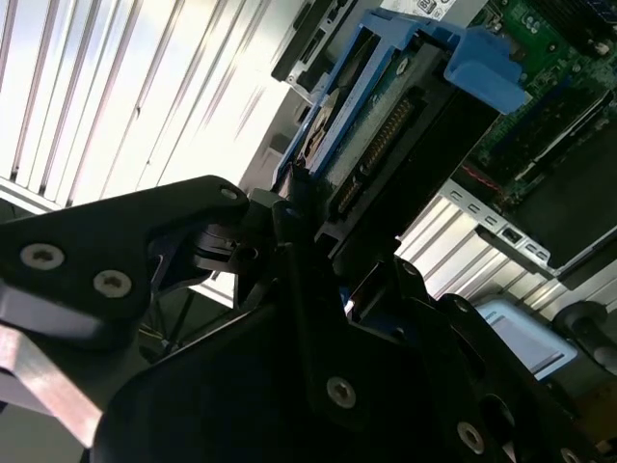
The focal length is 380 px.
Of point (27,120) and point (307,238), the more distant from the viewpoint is point (27,120).
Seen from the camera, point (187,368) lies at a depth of 2.5 in.
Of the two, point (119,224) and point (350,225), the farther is point (350,225).
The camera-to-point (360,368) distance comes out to 2.8 in.
